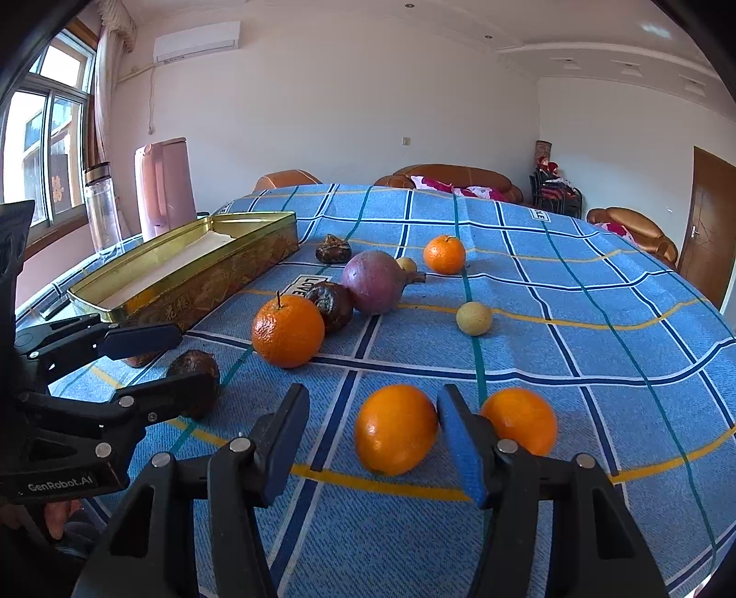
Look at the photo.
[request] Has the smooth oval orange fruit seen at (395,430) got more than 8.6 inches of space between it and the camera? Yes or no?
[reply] No.
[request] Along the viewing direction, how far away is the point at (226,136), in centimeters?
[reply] The point at (226,136) sits about 186.3 centimeters away.
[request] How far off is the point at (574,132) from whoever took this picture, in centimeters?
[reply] That's 265.2 centimeters.
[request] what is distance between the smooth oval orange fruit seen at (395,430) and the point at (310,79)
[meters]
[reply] Somewhere around 2.894 meters.
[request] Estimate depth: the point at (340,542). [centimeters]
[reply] Roughly 8.6 centimeters.
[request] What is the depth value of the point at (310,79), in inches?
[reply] 73.6 inches from the camera.
